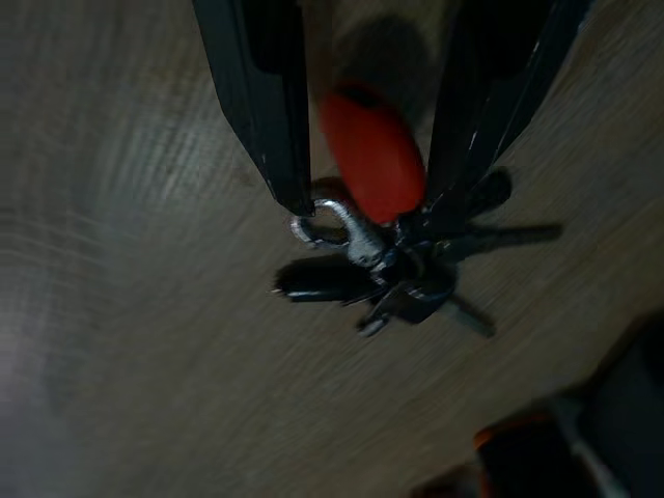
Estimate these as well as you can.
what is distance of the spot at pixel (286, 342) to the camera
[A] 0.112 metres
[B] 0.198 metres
[B] 0.198 metres
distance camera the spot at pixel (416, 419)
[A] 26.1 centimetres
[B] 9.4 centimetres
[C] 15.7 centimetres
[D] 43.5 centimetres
[A] 26.1 centimetres
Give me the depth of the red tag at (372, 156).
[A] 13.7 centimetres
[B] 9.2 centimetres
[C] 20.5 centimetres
[B] 9.2 centimetres
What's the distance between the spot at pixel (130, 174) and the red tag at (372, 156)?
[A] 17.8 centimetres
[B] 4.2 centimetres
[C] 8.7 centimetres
[C] 8.7 centimetres
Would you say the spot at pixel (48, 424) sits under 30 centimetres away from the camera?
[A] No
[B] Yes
[B] Yes
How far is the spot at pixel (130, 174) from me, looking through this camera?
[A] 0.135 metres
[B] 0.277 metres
[A] 0.135 metres
